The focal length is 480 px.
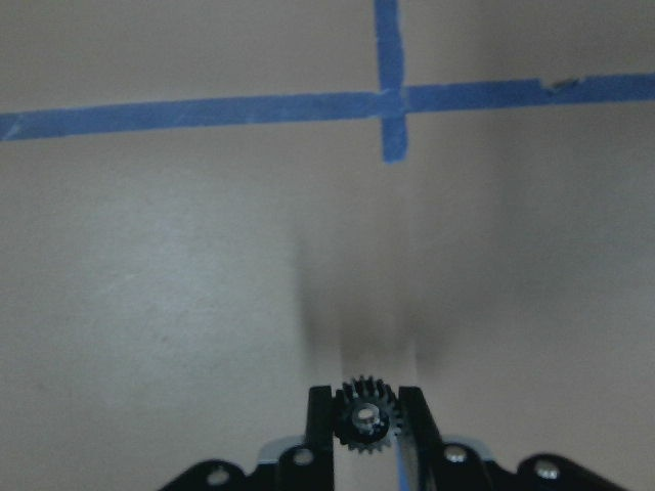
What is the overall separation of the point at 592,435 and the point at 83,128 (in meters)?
0.231

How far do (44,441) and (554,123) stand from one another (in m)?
0.234

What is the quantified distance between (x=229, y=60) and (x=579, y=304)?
162mm

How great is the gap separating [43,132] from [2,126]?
15mm

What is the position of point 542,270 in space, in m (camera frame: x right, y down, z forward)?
(0.083, 0.009, 0.183)

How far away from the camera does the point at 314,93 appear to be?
0.576 ft

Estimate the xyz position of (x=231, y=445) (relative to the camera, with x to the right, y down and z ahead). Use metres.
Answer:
(-0.039, 0.079, 0.189)

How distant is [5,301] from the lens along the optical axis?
183mm

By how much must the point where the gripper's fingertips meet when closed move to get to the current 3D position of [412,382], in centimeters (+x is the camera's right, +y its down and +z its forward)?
(2.1, -0.5, 2.7)

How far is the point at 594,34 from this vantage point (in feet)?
0.572

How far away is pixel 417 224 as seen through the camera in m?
0.181

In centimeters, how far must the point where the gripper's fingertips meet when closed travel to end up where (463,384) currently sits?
4.9

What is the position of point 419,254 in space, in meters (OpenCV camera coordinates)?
(0.035, 0.003, 0.182)

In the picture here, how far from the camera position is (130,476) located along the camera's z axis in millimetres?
190

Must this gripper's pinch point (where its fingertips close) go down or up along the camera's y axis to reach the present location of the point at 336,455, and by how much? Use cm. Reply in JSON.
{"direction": "down", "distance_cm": 2.6}

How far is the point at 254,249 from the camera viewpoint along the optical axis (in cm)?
18.1

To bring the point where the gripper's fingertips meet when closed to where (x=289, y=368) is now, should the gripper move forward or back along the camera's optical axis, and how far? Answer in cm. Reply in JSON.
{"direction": "forward", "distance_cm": 2.6}

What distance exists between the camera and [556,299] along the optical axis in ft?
0.606

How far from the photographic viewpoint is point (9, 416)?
0.188 metres

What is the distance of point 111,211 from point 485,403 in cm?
16.3

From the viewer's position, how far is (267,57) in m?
0.174

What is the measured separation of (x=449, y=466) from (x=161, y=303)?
12.2 centimetres
